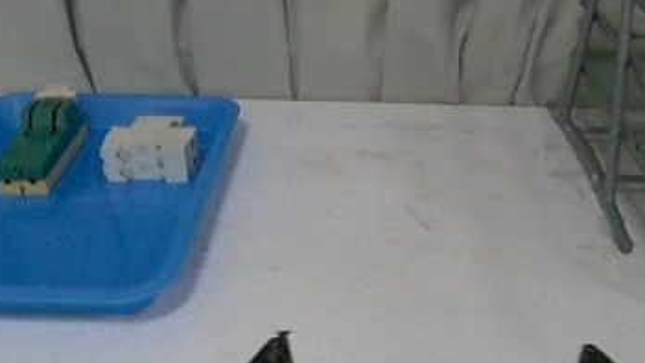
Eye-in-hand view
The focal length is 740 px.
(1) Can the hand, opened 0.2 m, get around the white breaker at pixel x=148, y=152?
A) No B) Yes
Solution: B
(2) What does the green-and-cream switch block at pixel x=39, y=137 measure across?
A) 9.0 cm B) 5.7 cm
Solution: B
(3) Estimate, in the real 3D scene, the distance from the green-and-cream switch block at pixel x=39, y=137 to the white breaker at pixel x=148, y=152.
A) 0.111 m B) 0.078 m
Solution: A
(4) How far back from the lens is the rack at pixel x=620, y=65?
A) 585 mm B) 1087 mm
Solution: A
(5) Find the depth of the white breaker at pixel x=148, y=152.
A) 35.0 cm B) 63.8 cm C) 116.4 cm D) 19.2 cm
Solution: B
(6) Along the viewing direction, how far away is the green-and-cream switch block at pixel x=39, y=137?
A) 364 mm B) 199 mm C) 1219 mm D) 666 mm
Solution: D
